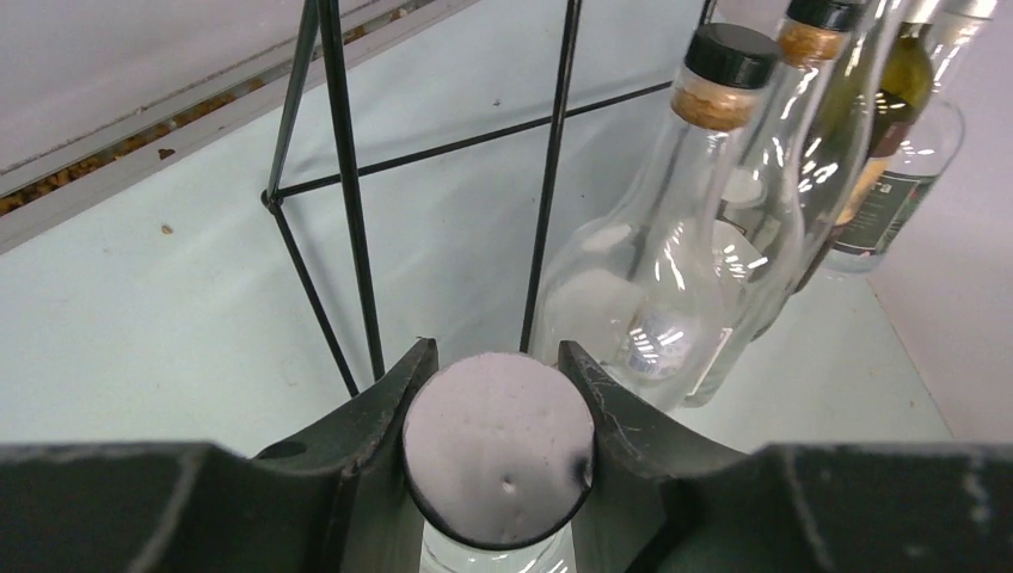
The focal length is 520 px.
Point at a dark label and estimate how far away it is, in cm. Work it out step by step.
Position in the image: (898, 191)
Endpoints: (856, 254), (909, 176)
Apparent size = √((909 - 856)² + (254 - 176)²) = 94 px
Physical size ≈ 7.5 cm
Distance = focal length · physical size / apparent size = 520 · 7.5 / 94 = 41.5 cm
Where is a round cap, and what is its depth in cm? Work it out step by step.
Position in the image: (732, 56)
Endpoints: (691, 39), (772, 71)
Apparent size = √((772 - 691)² + (71 - 39)²) = 87 px
Physical size ≈ 2.7 cm
Distance = focal length · physical size / apparent size = 520 · 2.7 / 87 = 16.1 cm
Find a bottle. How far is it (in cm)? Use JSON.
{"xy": [627, 295], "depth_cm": 22.7}
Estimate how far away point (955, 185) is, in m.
0.522
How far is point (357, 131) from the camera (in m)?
0.325
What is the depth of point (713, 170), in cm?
18.5
